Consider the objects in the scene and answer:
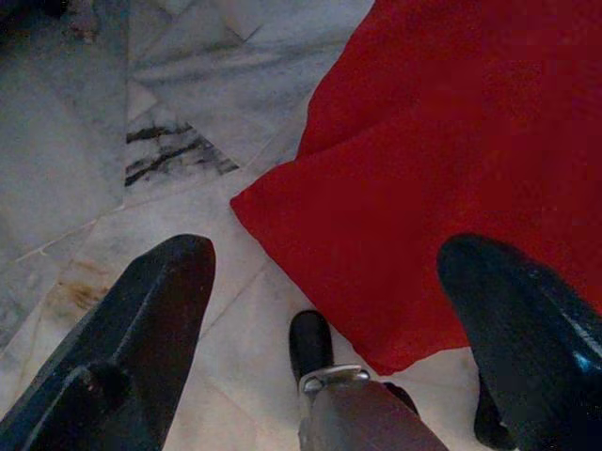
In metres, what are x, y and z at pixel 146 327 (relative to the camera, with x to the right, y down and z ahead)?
(-0.026, 0.018, 0.064)

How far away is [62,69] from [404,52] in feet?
2.274

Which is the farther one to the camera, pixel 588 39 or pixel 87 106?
pixel 87 106

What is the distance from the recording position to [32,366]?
2.058ft

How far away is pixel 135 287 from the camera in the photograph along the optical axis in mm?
70

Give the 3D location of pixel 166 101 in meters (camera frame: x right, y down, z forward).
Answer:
(-0.248, -0.222, 0.688)

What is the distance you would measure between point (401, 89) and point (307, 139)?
15.1 cm

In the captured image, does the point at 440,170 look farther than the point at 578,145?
Yes

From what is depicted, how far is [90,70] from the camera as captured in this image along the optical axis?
70.3 centimetres

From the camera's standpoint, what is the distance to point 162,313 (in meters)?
0.070

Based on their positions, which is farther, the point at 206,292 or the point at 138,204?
the point at 138,204

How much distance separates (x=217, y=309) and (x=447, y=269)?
1.888ft

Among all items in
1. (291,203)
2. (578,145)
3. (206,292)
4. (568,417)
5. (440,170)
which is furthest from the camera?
(291,203)

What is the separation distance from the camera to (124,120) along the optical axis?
2.251 feet

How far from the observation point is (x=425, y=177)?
319 millimetres

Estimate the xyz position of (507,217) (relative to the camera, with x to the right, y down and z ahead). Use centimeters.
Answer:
(16.3, -0.5, 30.0)

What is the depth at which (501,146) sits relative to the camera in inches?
10.59

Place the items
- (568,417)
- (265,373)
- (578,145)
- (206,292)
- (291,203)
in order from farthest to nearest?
(265,373)
(291,203)
(578,145)
(206,292)
(568,417)

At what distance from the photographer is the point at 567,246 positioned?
289mm

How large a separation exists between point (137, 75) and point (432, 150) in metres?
0.608

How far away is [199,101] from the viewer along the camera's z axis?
0.686 meters

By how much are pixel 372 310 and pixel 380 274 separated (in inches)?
2.92

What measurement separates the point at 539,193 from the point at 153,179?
59.0 centimetres
